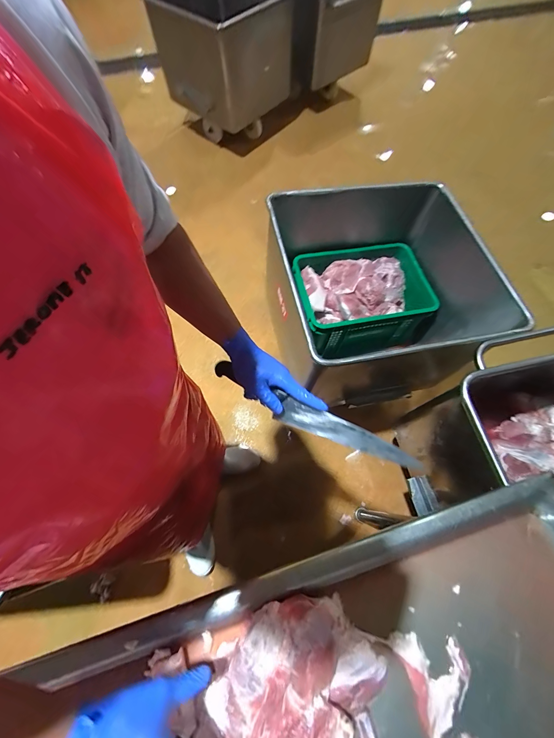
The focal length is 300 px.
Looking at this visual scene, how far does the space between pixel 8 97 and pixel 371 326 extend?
44.11 inches

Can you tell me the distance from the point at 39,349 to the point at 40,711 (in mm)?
367

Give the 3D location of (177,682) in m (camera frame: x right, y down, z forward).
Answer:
(-0.111, 0.352, 0.332)

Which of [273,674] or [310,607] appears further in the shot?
[310,607]

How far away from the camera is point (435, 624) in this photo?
1.403 feet

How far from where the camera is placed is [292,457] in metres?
1.325

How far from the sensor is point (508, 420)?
1.077 meters

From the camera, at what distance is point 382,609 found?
43.7 centimetres

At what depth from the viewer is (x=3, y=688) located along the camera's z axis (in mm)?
282

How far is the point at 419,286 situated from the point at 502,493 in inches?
37.26

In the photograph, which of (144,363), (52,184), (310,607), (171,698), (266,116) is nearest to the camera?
(52,184)

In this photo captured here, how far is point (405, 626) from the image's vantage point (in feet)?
1.395

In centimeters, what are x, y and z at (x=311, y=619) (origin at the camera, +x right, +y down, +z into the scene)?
(4.7, 34.8, 41.1)

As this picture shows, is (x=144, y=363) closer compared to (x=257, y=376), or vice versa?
(x=144, y=363)

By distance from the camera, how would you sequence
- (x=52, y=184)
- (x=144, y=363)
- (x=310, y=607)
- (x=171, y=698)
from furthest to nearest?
(x=310, y=607) → (x=171, y=698) → (x=144, y=363) → (x=52, y=184)

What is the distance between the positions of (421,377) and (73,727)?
122.5 centimetres

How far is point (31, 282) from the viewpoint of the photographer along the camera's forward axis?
145mm

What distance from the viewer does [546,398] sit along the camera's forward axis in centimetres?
114.2

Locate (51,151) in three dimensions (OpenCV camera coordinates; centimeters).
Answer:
(-10.7, -10.3, 14.0)

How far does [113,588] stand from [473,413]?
135.8 cm

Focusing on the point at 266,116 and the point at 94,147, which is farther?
the point at 266,116

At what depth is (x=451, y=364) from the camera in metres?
1.058

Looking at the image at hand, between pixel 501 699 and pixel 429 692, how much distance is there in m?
0.114
